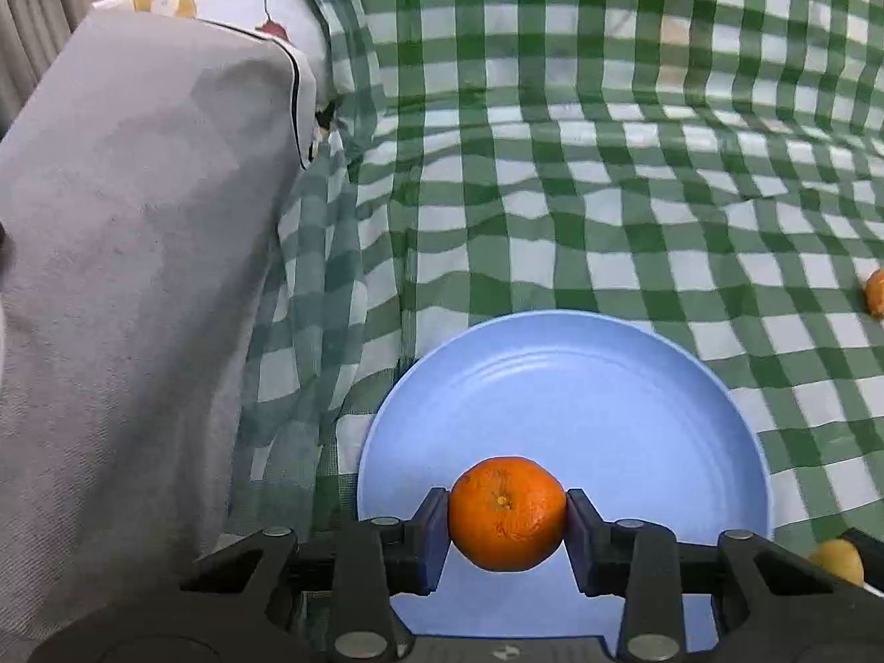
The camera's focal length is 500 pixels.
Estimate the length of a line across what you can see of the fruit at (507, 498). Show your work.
Physical size ≈ 3.2 cm
Opposite edges: (507, 457), (507, 571)
Size in the image = 571 - 457 = 114 px
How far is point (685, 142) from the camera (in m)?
0.40
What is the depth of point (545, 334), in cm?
26.7
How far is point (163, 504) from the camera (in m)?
0.18
